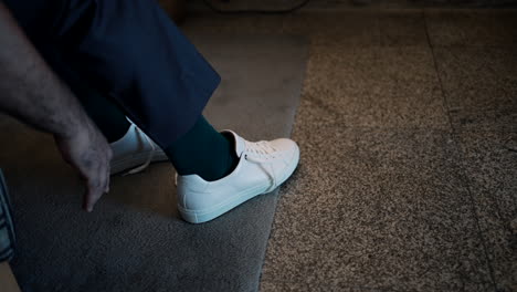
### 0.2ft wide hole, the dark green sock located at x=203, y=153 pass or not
Nope

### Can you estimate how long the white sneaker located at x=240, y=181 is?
The longest measurement of the white sneaker located at x=240, y=181 is around 0.9ft.

